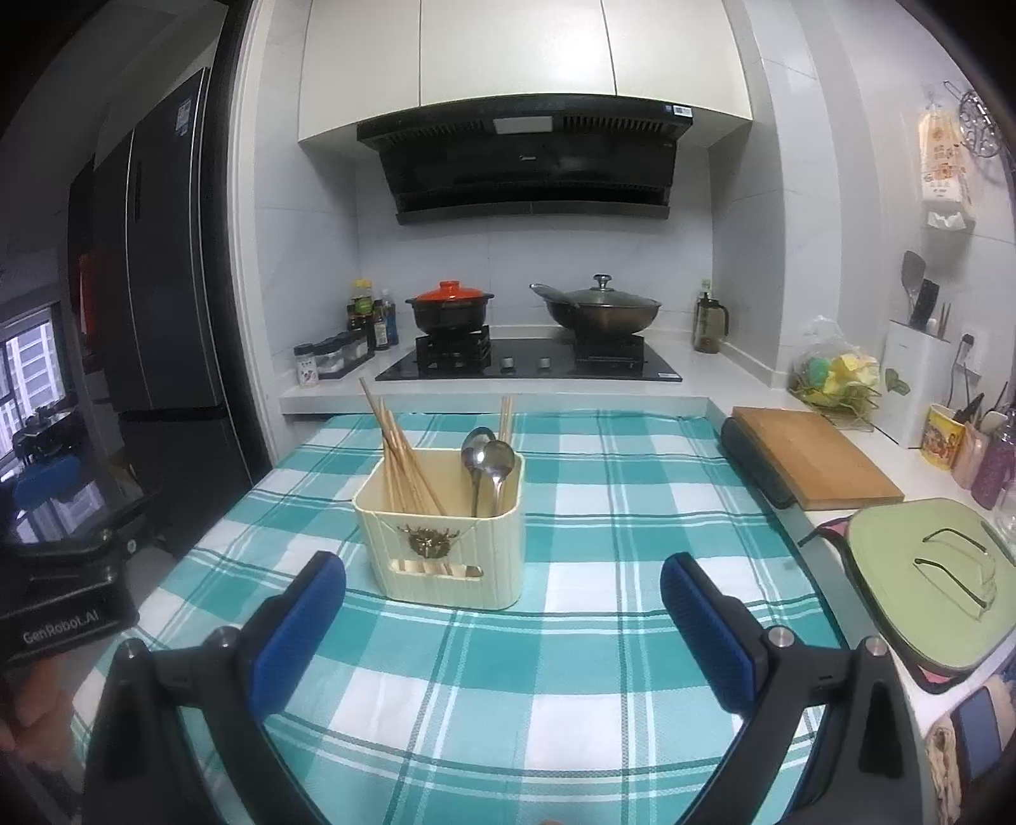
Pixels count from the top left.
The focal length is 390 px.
(1) What depth would a depth sensor at the camera report for the metal spoon at (477, 439)?
(1) 26 cm
(2) 44 cm
Solution: 2
(2) For a two-finger grasp, how wide is the red-lidded pot?
(1) 198 cm
(2) 92 cm
(3) 42 cm
(4) 20 cm
Solution: 4
(3) Find the distance between the cream utensil holder at (456, 560) and the metal spoon at (477, 439).
(1) 7 cm
(2) 10 cm
(3) 15 cm
Solution: 3
(4) between the wooden cutting board and the red-lidded pot which is further from camera
(1) the wooden cutting board
(2) the red-lidded pot
Solution: 2
(5) What's the depth of the cream utensil holder at (456, 560) in this frame?
(1) 35 cm
(2) 115 cm
(3) 63 cm
(4) 19 cm
Solution: 1
